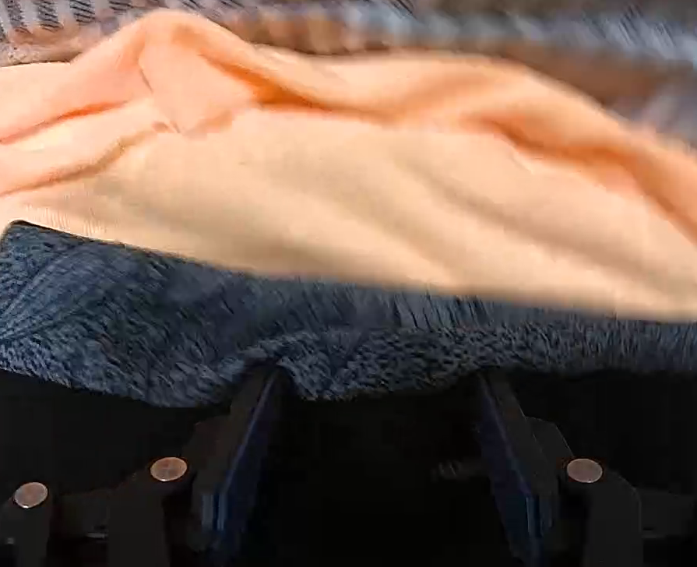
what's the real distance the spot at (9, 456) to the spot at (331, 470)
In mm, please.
87 millimetres
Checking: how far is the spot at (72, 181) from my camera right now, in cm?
13.6 centimetres
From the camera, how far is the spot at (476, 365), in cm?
11.4 centimetres
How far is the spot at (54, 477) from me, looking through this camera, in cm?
9.7 centimetres
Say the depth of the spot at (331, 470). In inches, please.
4.1 inches
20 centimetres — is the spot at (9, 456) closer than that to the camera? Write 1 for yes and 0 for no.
1
